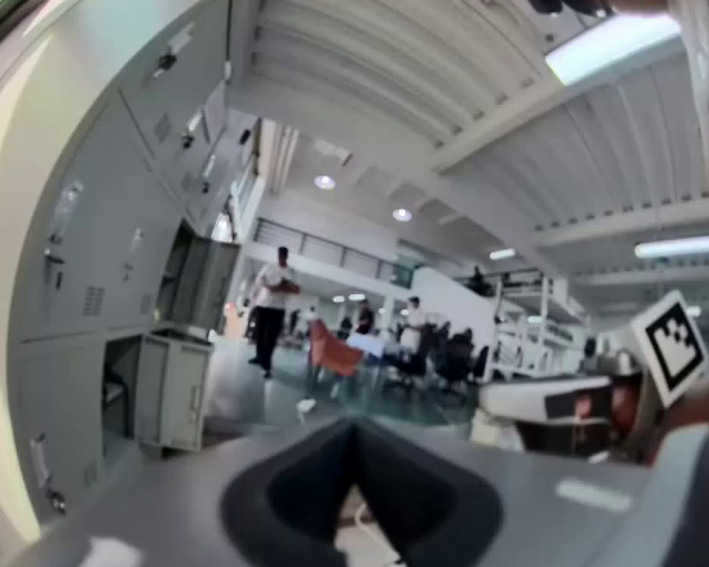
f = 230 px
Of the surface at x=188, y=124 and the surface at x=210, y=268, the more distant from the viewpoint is the surface at x=210, y=268.
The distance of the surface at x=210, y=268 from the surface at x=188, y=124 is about 0.6 meters.
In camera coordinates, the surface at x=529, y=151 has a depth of 1.7 meters.
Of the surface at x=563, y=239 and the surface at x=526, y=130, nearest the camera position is the surface at x=526, y=130.
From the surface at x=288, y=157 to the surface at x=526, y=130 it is 5.0 meters.
